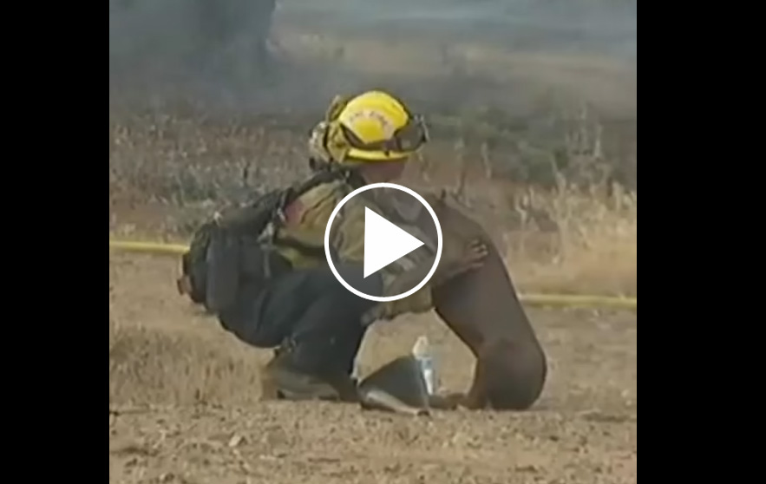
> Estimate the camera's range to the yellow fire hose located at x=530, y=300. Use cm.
466.8
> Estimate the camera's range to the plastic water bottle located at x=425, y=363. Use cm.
464.8
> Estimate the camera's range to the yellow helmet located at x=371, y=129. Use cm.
465.0
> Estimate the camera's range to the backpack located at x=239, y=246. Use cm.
466.0
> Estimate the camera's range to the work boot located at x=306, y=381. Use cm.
465.8
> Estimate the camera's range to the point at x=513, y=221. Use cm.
467.7
